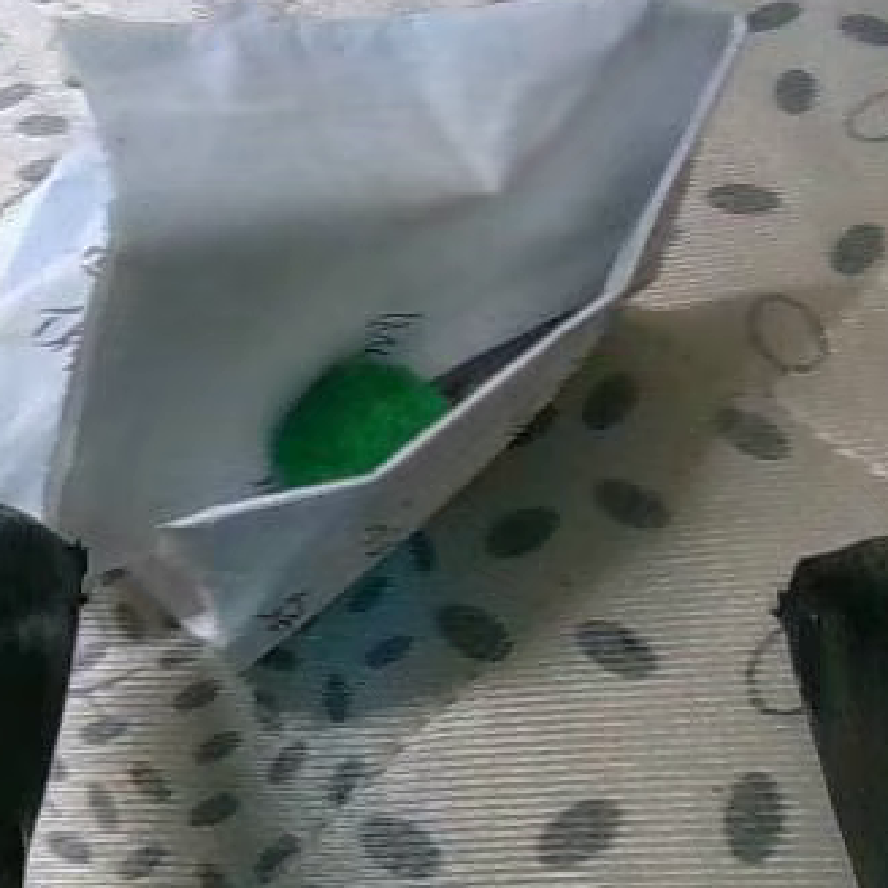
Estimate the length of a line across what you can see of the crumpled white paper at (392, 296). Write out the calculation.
Real span ~ 5.1 cm
Endpoints: (99, 137), (556, 385)
Span in the image = sqrt((556 - 99)**2 + (385 - 137)**2) = 520 px
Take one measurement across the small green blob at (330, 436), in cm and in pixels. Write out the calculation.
Real span ~ 1.9 cm
Endpoints: (275, 480), (413, 371)
Span in the image = sqrt((413 - 275)**2 + (480 - 371)**2) = 176 px
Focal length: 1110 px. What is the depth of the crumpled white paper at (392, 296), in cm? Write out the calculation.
Distance = focal length * real span / span in the image = 1110 * 5.1 / 520 = 10.9 cm
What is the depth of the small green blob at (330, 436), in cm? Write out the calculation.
Distance = focal length * real span / span in the image = 1110 * 1.9 / 176 = 12.0 cm
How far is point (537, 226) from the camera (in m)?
0.118
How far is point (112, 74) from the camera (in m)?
0.101
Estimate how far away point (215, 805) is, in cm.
10.6
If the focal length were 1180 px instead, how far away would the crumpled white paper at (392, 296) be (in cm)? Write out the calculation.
Distance = focal length * real span / span in the image = 1180 * 5.1 / 520 = 11.6 cm
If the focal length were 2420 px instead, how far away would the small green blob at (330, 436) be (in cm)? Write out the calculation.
Distance = focal length * real span / span in the image = 2420 * 1.9 / 176 = 26.1 cm
